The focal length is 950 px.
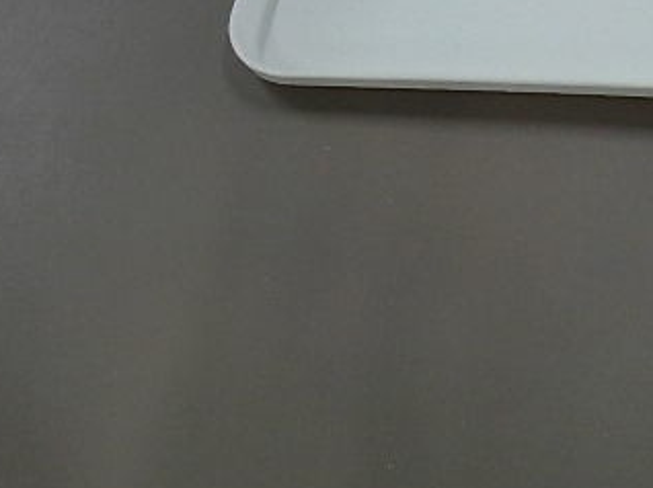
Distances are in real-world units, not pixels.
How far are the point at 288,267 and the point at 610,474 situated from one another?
14.4 cm

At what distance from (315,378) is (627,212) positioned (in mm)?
131

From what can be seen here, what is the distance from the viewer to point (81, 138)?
43.4 centimetres

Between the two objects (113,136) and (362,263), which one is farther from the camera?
(113,136)

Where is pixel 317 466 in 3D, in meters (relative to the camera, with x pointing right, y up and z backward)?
(-0.003, -0.080, -0.335)

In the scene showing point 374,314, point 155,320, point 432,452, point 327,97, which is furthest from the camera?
point 327,97

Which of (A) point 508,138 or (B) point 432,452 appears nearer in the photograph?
(B) point 432,452

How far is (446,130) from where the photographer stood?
1.271 feet

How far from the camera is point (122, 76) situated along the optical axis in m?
0.445

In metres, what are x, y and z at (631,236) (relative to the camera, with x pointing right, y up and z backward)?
(0.111, 0.003, -0.346)

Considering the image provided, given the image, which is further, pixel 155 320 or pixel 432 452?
pixel 155 320

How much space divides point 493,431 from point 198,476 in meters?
0.109

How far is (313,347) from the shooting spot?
0.357 m

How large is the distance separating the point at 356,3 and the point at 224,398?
7.35 inches

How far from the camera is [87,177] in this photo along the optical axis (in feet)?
1.388

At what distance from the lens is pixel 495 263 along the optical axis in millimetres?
355

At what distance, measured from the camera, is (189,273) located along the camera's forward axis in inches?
15.20

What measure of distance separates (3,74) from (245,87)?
0.128 m

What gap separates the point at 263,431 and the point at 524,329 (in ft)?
0.335

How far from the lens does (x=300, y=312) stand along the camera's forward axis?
36.5 centimetres

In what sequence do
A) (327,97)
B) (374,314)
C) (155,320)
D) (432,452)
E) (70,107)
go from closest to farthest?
(432,452) → (374,314) → (155,320) → (327,97) → (70,107)

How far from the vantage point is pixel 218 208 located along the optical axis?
39.8 cm

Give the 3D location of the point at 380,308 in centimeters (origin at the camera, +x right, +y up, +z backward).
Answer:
(2.1, -2.5, -35.8)
